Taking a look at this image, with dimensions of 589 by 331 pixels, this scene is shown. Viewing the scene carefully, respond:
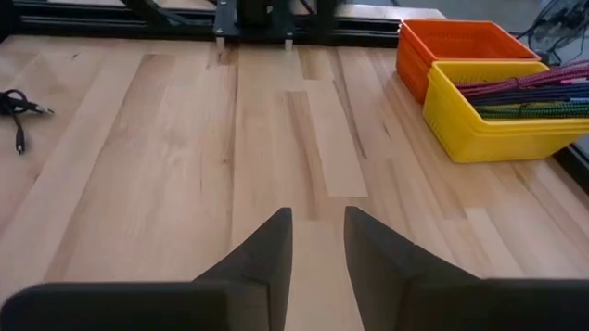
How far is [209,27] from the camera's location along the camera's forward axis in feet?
1.536

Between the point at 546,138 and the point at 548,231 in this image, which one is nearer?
the point at 548,231

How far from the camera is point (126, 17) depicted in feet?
1.546

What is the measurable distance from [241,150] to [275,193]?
0.222 ft

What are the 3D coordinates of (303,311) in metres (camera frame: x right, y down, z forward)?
(0.007, 0.110, 0.226)

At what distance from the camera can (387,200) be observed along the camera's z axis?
0.302m

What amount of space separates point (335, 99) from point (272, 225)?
34.2 cm

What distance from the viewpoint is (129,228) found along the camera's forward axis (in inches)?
10.10

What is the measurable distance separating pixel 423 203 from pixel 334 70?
0.247 metres

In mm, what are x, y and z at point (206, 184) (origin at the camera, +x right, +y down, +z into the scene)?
(-87, 18, 295)

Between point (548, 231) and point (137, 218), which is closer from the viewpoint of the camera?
point (137, 218)

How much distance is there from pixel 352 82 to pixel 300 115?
112 mm

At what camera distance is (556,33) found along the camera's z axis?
2332 millimetres

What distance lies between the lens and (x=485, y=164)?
350mm

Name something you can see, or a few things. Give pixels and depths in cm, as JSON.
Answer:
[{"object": "orange bin", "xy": [453, 45], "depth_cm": 46.3}]

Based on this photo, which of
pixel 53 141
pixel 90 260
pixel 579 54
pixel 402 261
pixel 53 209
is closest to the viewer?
pixel 402 261

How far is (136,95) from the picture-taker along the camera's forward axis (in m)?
0.374

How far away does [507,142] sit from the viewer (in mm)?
315
